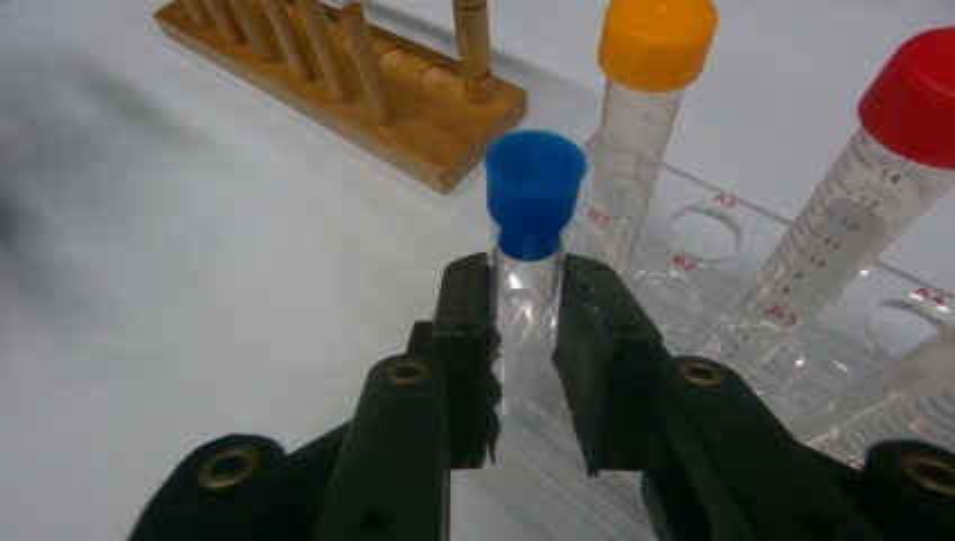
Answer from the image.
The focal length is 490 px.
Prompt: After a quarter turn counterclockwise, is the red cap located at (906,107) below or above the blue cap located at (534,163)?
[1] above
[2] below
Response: 1

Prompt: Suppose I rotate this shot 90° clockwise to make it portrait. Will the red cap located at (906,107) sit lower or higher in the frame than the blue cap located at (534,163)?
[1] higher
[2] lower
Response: 2

